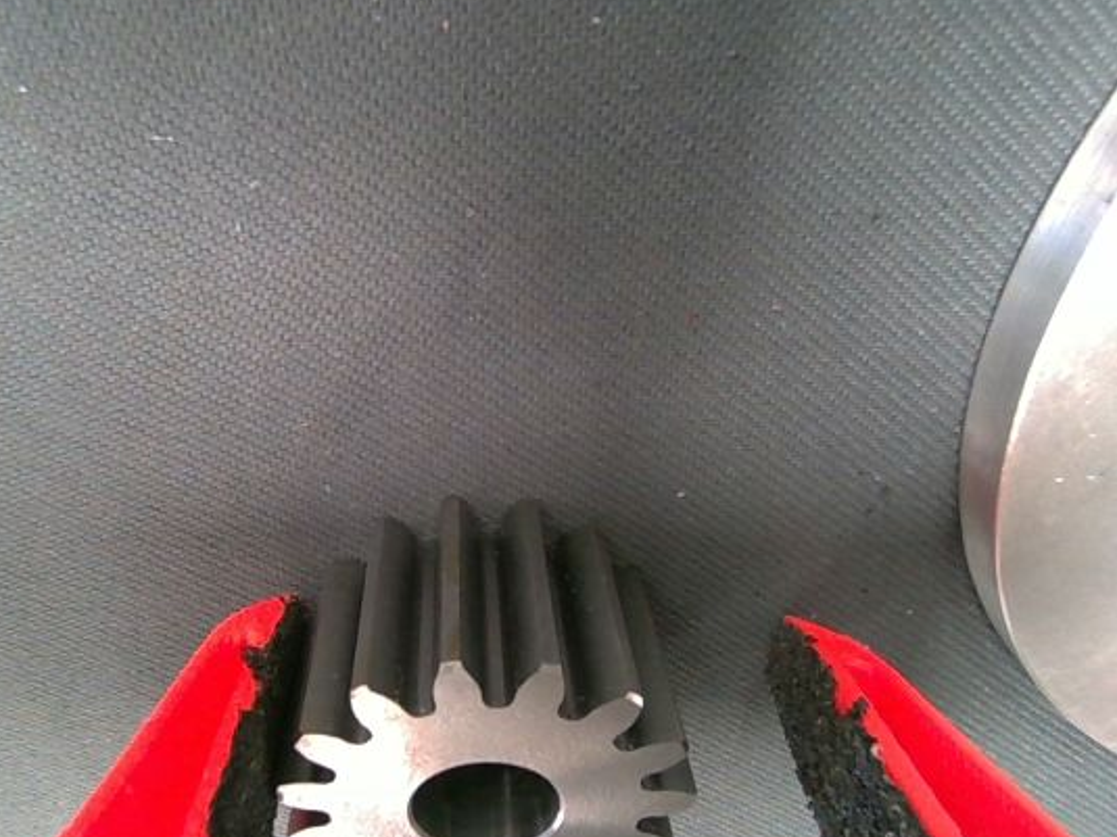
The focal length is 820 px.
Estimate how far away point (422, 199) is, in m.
0.073
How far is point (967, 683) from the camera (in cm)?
10.8
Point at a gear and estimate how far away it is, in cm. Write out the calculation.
Pixel: (495, 748)
Endpoints: (305, 758), (661, 660)
Size in the image = √((661 − 305)² + (758 − 660)²) = 369 px
Actual size ≈ 3.7 cm
Distance = focal length × actual size / size in the image = 820 × 3.7 / 369 = 8.2 cm
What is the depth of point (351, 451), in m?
0.087
